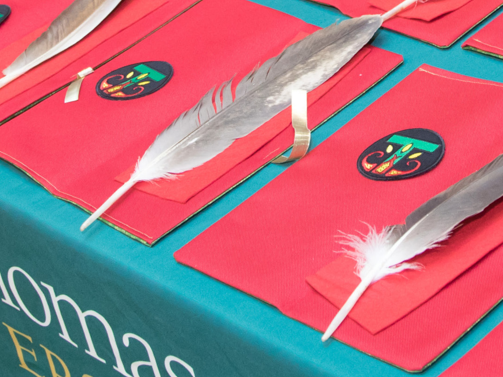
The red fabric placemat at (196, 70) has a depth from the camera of 120.9cm.
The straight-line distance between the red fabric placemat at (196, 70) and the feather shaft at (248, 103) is 8.2cm.
